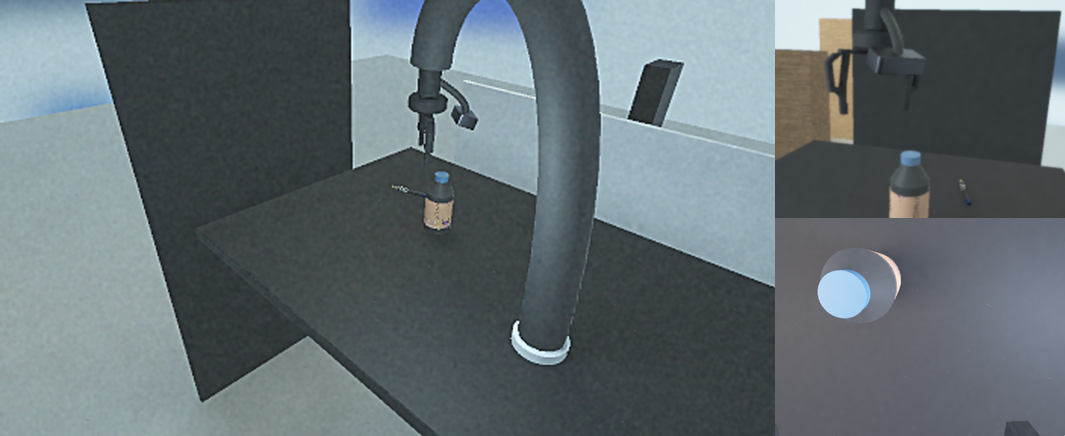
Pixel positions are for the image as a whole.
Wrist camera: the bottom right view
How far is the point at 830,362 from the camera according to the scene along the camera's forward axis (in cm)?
28.7

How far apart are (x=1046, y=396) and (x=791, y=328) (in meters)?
0.39

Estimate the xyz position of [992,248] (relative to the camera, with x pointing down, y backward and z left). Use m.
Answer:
(-0.097, -0.250, -0.091)

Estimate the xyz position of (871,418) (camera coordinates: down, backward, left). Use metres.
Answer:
(0.146, -0.320, 0.077)

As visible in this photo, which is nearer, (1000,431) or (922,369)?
(922,369)

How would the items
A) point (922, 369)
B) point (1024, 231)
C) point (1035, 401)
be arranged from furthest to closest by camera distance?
point (1035, 401), point (922, 369), point (1024, 231)

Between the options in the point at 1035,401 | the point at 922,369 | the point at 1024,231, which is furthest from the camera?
the point at 1035,401

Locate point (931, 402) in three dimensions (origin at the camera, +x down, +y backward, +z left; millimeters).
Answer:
(118, -315, -18)

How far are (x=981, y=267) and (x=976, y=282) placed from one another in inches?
0.78

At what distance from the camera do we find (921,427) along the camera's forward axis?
0.33 meters

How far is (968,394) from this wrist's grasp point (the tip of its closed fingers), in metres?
0.25

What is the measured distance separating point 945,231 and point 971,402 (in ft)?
0.82

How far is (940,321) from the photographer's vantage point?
0.28m

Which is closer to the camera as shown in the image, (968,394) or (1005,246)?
(1005,246)

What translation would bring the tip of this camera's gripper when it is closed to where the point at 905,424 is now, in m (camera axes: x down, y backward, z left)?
(0.114, -0.241, 0.013)

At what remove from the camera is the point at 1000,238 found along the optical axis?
0.811ft

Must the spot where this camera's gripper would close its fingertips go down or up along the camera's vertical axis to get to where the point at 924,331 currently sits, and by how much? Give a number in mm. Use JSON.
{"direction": "up", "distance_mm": 37}

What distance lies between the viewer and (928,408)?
1.047 ft

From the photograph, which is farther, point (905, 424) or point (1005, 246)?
point (905, 424)

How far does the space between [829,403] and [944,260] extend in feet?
0.88

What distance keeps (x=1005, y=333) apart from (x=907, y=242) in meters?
0.18

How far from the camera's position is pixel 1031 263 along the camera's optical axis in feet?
0.85

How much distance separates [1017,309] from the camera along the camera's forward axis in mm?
276

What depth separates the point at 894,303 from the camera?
0.872ft

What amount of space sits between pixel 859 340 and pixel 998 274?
20.7cm

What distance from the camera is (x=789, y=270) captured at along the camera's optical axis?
9.76 inches
